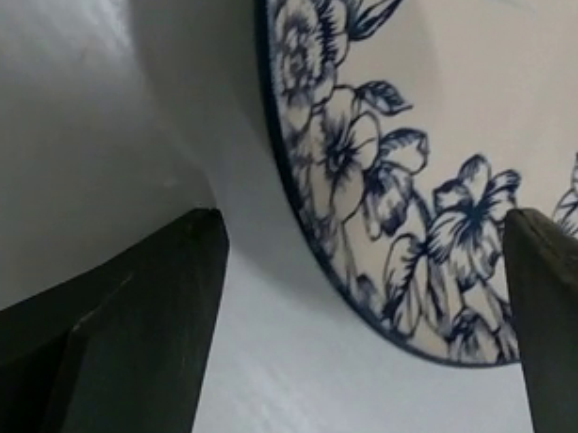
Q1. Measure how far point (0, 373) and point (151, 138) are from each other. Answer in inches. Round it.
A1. roughly 3 inches

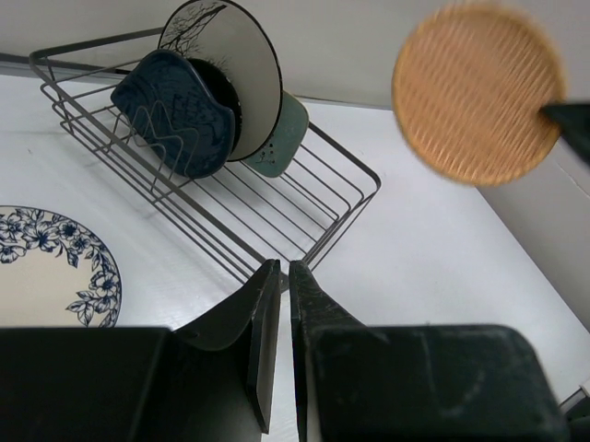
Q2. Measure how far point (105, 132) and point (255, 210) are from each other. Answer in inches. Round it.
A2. roughly 9 inches

